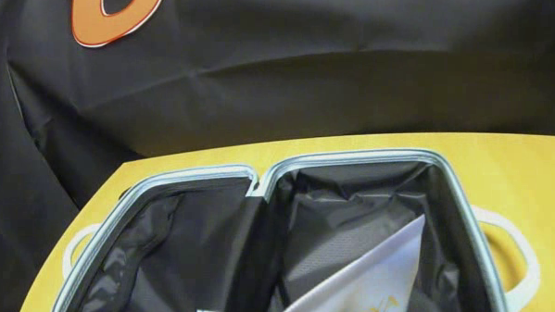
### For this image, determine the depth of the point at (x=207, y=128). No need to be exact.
58 cm

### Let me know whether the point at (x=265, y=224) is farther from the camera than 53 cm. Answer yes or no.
no

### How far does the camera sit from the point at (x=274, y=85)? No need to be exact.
51 cm

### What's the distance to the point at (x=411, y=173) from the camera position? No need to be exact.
34 cm

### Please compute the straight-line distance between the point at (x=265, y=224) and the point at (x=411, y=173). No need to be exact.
19 cm

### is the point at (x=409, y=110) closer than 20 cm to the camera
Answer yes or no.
no

